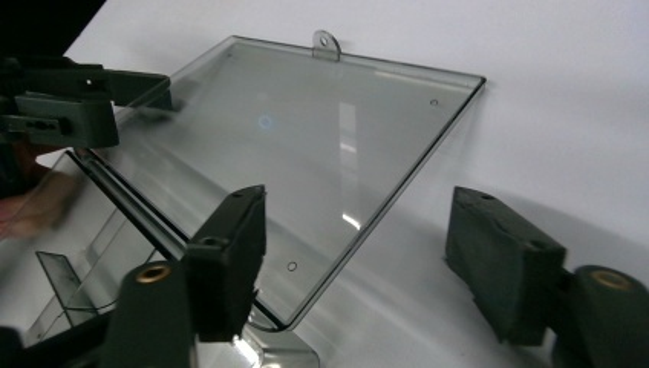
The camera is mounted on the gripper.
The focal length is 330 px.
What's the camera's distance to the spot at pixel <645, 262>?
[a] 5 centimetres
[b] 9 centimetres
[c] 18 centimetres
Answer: [b]
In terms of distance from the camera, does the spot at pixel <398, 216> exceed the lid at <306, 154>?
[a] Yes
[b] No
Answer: [b]
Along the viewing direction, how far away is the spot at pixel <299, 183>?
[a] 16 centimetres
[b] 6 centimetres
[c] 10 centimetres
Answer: [a]
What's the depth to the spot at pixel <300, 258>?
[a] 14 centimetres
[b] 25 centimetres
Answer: [a]
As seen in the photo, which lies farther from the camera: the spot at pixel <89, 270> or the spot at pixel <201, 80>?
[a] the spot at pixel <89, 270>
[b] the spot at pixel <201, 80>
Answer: [b]
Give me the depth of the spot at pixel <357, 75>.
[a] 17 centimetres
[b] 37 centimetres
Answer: [a]
